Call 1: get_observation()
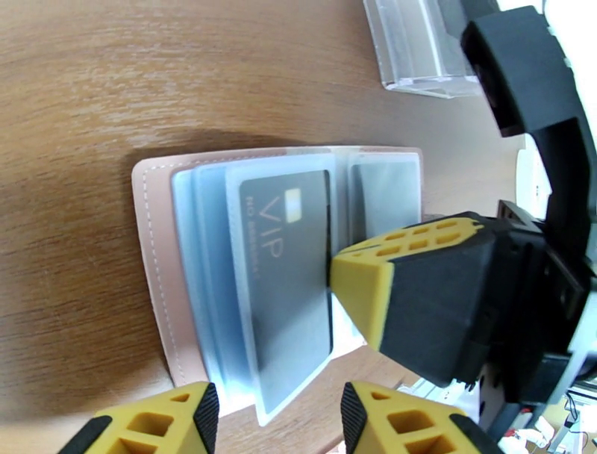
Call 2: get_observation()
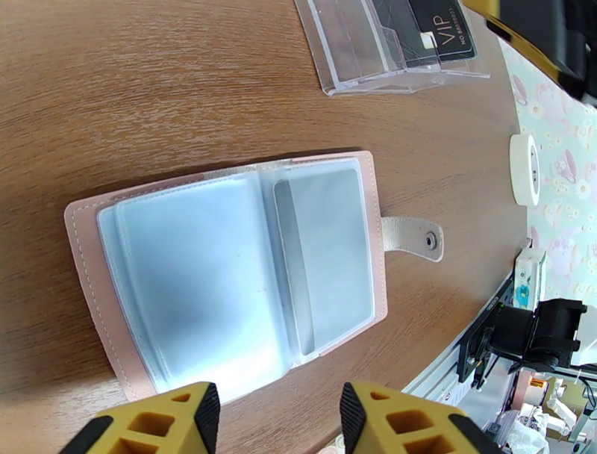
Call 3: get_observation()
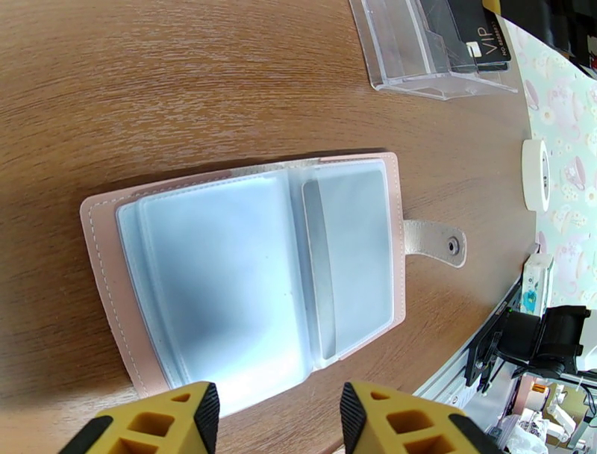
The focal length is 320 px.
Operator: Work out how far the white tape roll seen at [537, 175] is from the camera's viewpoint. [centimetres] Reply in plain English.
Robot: The distance between the camera and the white tape roll seen at [537, 175] comes out to 32.8 centimeters.
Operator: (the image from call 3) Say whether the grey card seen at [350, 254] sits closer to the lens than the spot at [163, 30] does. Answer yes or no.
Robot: no
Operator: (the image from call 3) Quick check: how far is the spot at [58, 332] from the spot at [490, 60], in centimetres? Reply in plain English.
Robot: The 3D distance between the spot at [58, 332] and the spot at [490, 60] comes to 24.3 centimeters.
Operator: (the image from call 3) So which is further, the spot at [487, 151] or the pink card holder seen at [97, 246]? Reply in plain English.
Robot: Comparing the pink card holder seen at [97, 246] and the spot at [487, 151], the more distant object is the spot at [487, 151].
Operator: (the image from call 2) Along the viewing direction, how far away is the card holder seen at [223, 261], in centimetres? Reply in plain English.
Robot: The camera is separated from the card holder seen at [223, 261] by 12.1 centimeters.
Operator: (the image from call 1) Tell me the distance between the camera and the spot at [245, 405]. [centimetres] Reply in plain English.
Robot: The image puts the spot at [245, 405] at a depth of 12.1 centimeters.
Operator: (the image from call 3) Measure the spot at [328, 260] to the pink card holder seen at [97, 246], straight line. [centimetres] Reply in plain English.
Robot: The vector from the spot at [328, 260] to the pink card holder seen at [97, 246] has a length of 9.4 centimeters.
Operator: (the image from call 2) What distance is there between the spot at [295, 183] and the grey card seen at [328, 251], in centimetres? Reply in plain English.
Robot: The spot at [295, 183] and the grey card seen at [328, 251] sit about 3.7 centimeters from each other.
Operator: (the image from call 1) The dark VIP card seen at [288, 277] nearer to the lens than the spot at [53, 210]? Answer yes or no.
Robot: no
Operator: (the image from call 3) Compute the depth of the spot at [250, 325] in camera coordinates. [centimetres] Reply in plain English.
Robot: Measured from the camera, the spot at [250, 325] is 12.0 centimeters away.
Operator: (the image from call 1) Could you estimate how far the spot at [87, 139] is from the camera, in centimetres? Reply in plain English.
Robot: The estimated depth of the spot at [87, 139] from the camera is 7.6 centimeters.
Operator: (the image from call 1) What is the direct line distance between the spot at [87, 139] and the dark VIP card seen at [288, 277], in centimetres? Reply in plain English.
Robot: In the real scene, the spot at [87, 139] and the dark VIP card seen at [288, 277] are separated by 8.1 centimeters, point to point.
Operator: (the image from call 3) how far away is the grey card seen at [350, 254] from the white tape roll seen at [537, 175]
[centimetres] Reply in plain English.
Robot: The segment joining the white tape roll seen at [537, 175] and the grey card seen at [350, 254] has a length of 39.6 centimeters.
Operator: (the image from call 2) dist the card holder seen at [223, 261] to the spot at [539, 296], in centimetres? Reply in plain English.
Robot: Between the card holder seen at [223, 261] and the spot at [539, 296], the distance is 52.0 centimeters.
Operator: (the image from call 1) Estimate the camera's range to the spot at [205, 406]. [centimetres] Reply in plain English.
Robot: The estimated depth of the spot at [205, 406] from the camera is 7.5 centimeters.
